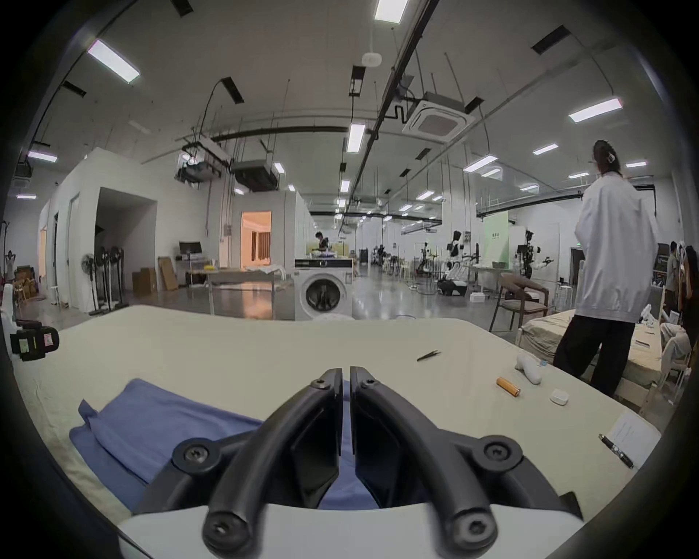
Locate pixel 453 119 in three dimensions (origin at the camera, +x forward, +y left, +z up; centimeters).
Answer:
(250.8, -175.9, 271.9)

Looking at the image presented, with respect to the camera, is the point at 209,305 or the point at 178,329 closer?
the point at 178,329

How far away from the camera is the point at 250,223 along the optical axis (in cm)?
671.9

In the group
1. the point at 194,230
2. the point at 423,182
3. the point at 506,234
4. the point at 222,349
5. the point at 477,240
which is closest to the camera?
the point at 222,349

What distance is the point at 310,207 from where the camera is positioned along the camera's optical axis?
8524mm

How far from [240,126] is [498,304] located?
8085 mm

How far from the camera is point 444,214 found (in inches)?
267.68

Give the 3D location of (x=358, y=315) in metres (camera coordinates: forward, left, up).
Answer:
(3.037, -0.134, -0.530)

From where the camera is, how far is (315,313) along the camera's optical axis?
2085 mm

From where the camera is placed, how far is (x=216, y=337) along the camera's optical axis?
662 millimetres

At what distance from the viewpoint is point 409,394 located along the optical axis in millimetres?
416

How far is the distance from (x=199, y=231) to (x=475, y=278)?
939.5 cm

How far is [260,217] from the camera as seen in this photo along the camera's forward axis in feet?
22.18

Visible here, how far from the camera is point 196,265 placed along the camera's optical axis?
5.17 metres

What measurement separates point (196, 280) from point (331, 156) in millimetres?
7123

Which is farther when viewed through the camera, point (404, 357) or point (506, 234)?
point (506, 234)

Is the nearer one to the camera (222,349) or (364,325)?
(222,349)

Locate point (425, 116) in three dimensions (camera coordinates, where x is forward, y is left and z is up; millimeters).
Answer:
(2613, -1269, 2741)

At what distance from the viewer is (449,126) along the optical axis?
107.38 inches

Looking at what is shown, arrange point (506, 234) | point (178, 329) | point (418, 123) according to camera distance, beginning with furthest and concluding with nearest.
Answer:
point (506, 234)
point (418, 123)
point (178, 329)

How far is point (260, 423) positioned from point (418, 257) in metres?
8.51

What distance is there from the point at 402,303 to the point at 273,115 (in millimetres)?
6507

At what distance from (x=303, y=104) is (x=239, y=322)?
6.43m
